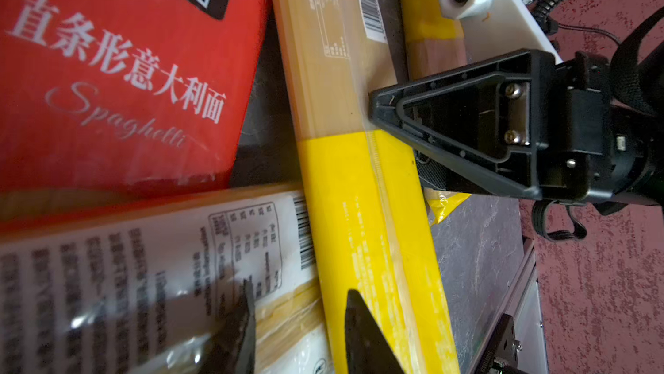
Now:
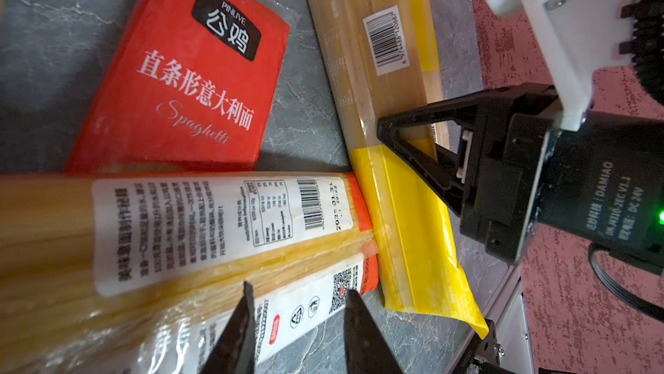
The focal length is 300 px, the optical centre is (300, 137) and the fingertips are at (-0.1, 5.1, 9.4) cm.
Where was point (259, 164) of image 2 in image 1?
[237, 170]
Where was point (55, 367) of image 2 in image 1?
out of view
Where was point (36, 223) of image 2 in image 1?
out of view
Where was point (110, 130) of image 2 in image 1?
out of view
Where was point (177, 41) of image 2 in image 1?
out of view
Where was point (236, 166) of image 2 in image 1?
[198, 182]
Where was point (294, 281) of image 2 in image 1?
[285, 350]
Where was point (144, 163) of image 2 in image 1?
[26, 193]
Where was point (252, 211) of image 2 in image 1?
[219, 264]
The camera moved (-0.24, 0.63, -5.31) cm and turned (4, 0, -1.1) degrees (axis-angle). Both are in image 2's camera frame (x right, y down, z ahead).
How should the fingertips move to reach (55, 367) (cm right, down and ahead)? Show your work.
Match in image 1: out of view, so can't triangulate
Estimated depth ≈ 8.0 cm
Right of the camera ≈ -6.6 cm
Down from the camera ≈ 5.7 cm
From the fingertips = (right, down, depth) − fingertips = (-6.6, 5.7, 8.0) − (-0.1, 5.1, 9.4) = (-6.5, 0.6, -1.4) cm
Between the fingers? no
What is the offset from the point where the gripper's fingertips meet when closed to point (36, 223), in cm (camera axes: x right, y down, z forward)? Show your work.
Match in image 1: out of view, so can't triangulate
Estimated depth ≈ 8.2 cm
Right of the camera ≈ -7.3 cm
Down from the camera ≈ 2.2 cm
From the fingertips = (right, down, depth) − fingertips = (-7.3, 2.2, 8.2) − (-0.1, 5.1, 9.4) = (-7.2, -2.9, -1.2) cm
Between the fingers? no
